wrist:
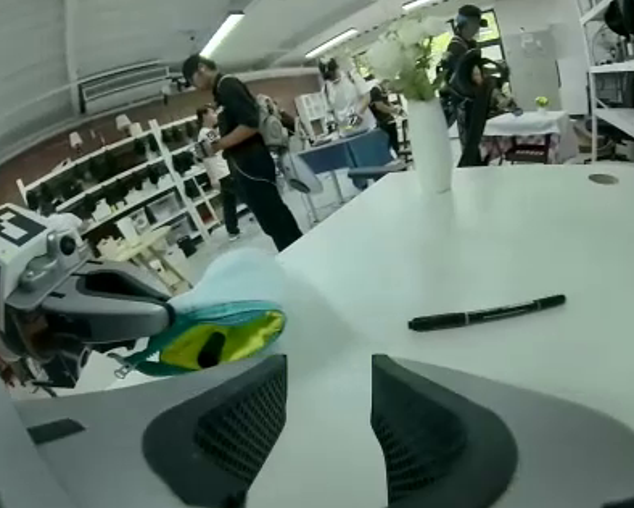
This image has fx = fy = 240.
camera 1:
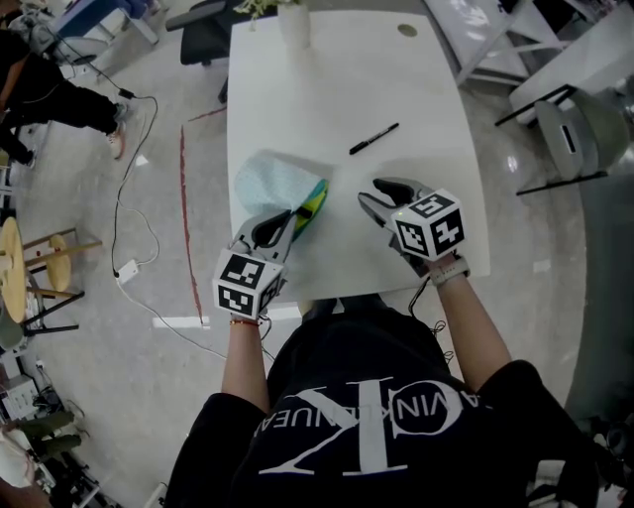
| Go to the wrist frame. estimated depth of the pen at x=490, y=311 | 0.18 m |
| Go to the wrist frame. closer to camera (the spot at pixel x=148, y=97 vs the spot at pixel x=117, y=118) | the spot at pixel x=117, y=118 |
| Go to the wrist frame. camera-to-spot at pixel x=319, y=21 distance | 3.16 m |
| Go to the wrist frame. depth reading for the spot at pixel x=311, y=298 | 0.30 m |
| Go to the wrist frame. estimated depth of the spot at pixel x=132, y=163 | 2.80 m |
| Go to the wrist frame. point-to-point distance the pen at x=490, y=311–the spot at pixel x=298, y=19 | 4.63 m |
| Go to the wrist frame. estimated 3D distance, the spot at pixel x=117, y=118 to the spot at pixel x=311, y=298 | 4.02 m |
